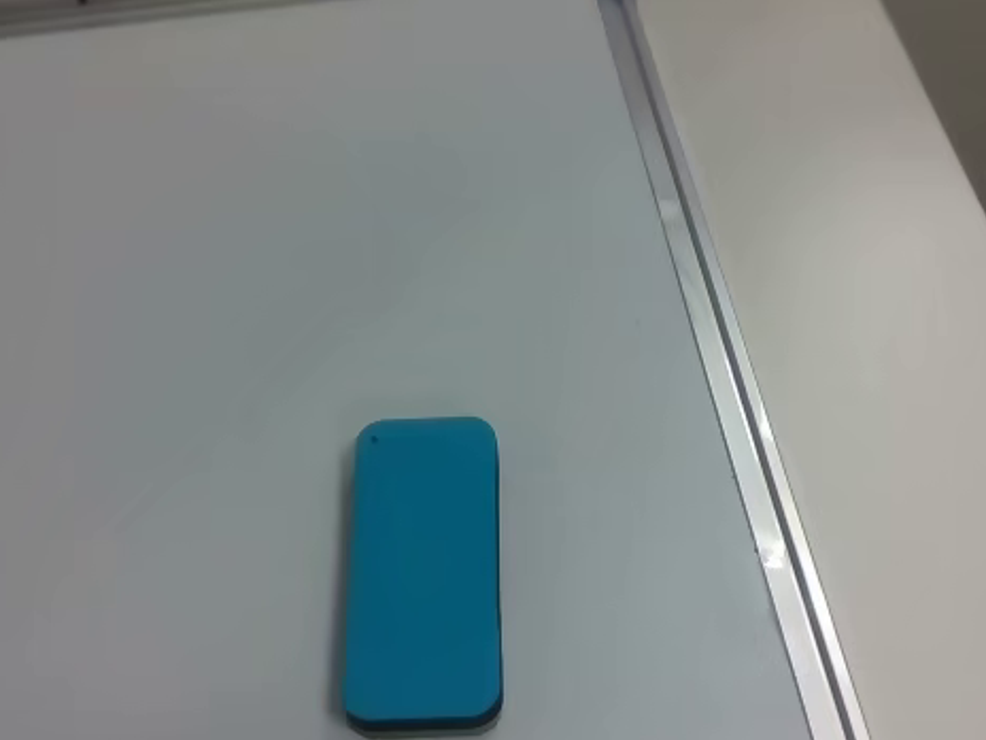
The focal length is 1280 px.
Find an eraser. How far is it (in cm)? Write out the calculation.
Location: (423, 570)
Edge pixels: (343, 576), (498, 576)
Span in the image = 498 − 343 = 155 px
True span ≈ 5.3 cm
Depth = focal length × true span ÷ span in the image = 1280 × 5.3 ÷ 155 = 43.8 cm
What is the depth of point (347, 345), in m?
0.513
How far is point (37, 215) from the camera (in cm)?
56.6
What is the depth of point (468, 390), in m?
0.497
